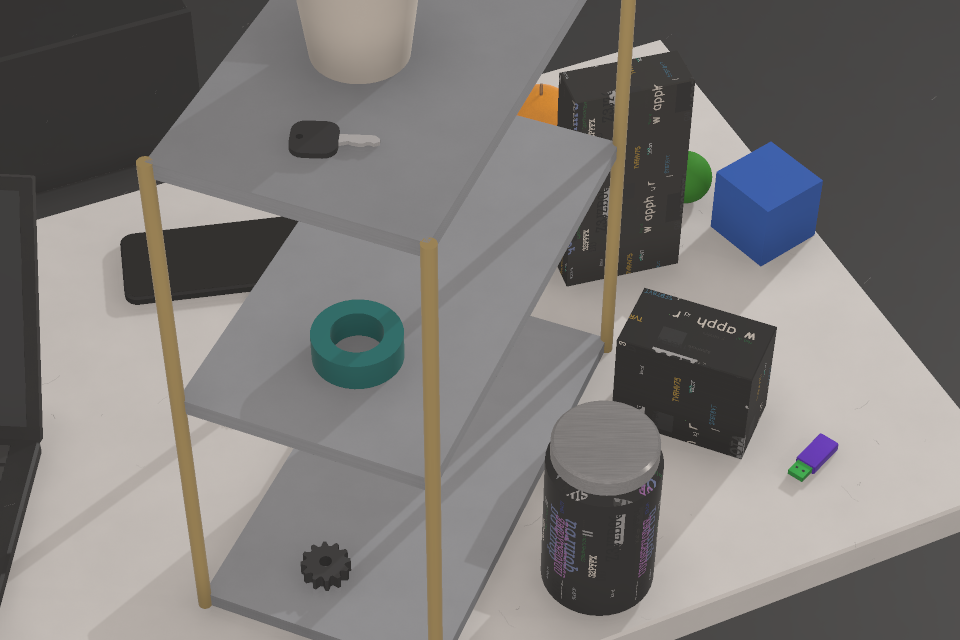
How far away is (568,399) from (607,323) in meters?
0.065

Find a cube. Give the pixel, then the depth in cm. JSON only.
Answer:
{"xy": [766, 203], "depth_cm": 161.8}

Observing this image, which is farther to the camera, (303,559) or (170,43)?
(170,43)

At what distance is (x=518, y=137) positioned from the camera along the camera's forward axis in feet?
4.776

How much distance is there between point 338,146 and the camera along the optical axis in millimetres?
1170

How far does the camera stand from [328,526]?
1.463m

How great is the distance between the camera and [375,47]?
1.186 metres

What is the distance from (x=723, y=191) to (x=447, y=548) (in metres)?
0.372

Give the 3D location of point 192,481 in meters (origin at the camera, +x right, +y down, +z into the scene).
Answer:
(-0.173, 0.097, 1.340)

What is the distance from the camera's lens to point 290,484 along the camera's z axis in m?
1.488

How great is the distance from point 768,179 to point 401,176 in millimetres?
546

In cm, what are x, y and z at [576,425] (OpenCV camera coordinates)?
(5.9, 6.5, 136.0)

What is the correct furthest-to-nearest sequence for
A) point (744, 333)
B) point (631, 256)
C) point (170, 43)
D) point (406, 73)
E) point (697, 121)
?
point (170, 43), point (697, 121), point (631, 256), point (744, 333), point (406, 73)

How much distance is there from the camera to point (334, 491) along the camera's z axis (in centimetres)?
148.4

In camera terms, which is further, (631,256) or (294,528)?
(631,256)

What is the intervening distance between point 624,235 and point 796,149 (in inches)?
58.64

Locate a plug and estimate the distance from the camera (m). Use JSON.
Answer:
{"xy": [813, 457], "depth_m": 1.510}

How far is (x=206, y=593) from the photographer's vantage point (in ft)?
4.653

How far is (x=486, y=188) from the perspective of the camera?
1.421 meters
